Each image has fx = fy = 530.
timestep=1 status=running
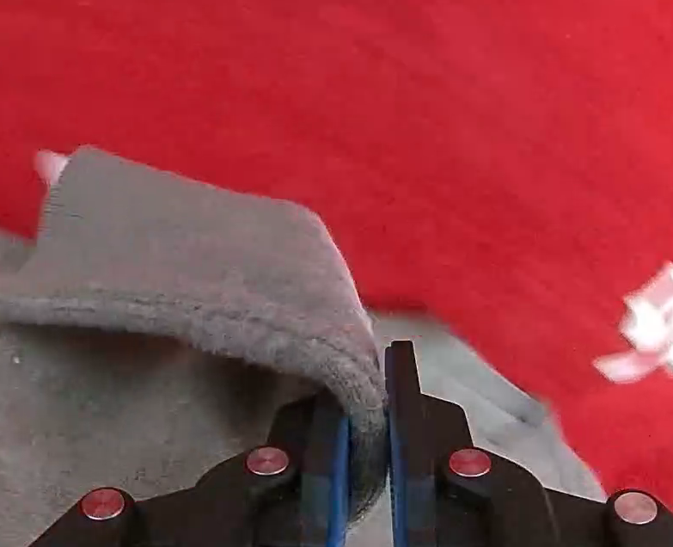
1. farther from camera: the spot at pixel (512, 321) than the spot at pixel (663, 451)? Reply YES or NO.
NO
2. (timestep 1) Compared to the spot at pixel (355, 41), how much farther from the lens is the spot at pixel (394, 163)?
4.3 cm
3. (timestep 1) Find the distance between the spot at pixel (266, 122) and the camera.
24.5 cm
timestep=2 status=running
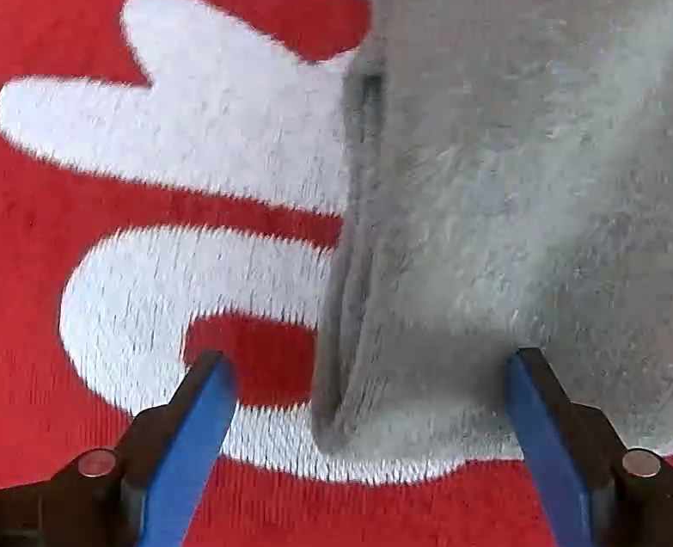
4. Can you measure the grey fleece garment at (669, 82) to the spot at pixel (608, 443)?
8.8 cm
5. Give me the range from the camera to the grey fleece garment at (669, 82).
10.5 cm
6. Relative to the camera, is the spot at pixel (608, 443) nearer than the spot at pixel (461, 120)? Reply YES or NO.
YES
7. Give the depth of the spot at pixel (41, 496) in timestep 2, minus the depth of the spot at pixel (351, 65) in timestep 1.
-15.6 cm
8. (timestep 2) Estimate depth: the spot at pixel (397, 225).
10.7 cm
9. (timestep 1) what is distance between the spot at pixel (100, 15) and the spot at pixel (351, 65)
12.1 cm
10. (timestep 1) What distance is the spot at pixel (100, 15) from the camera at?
20.5 cm
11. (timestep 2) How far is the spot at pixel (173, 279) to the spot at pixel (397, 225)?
5.8 cm
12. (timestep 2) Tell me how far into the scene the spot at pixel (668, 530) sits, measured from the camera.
5.7 cm
